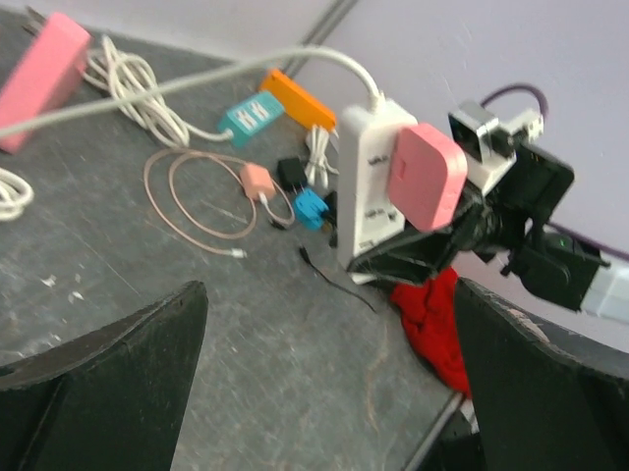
Input: Where along the depth axis is the spot at pixel (407, 286), counting from the camera? In meters, please. Digits only.
Output: 0.679
Input: What is the depth value of the long white plastic power strip at pixel (366, 187)? In meters, please. Digits only.
Output: 0.316
Input: Estimate how far from the lens the spot at pixel (77, 169) is. In meters, please. Digits only.
Output: 0.453
Input: Between the pink square plug at pixel (428, 176) and the spot at pixel (119, 194), which is at greater depth?
Output: spot at pixel (119, 194)
Input: Report the depth value at the spot at pixel (425, 177). In meters, please. Digits only.
Output: 0.279
Input: depth check: the spot at pixel (494, 408) beyond the spot at pixel (60, 429)? (Y/N)
Output: Y
Input: I want to know how far the spot at pixel (286, 329) is from the camera. In meters, please. Digits only.
Output: 0.517
